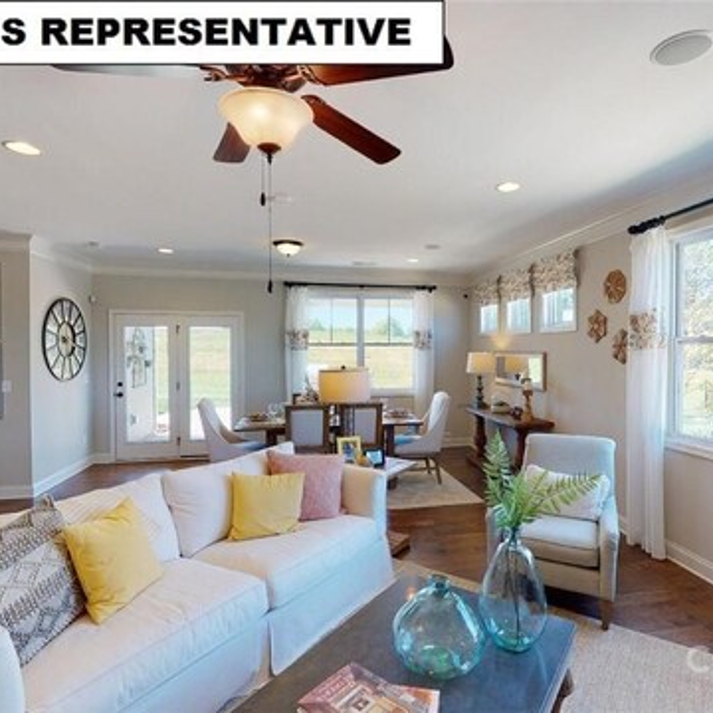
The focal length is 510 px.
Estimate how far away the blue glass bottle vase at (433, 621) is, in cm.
157.3
